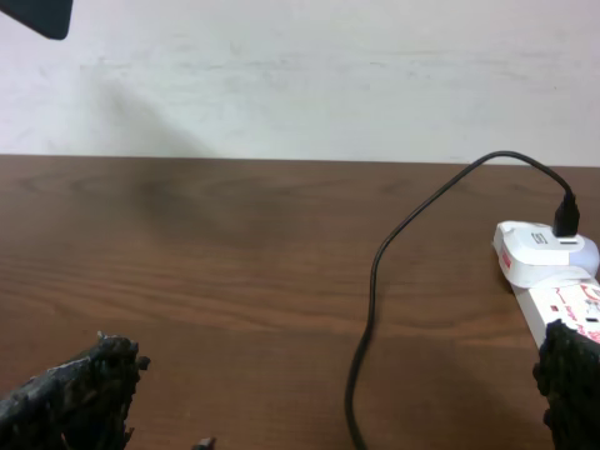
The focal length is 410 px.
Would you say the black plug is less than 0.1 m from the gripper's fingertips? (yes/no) no
